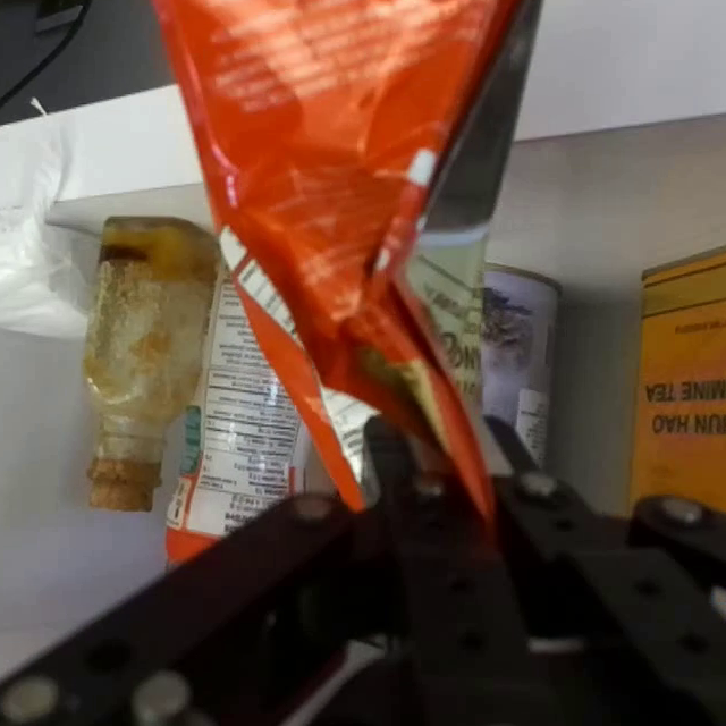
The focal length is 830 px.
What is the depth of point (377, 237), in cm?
12.9
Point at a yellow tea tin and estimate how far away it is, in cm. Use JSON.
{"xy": [719, 405], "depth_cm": 26.8}
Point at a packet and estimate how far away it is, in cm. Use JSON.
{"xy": [332, 99], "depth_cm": 12.7}
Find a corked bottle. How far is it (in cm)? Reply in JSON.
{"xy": [150, 336], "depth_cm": 33.3}
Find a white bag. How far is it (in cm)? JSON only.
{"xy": [3, 281], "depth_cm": 35.8}
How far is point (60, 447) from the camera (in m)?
0.454
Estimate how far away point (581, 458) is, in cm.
36.8
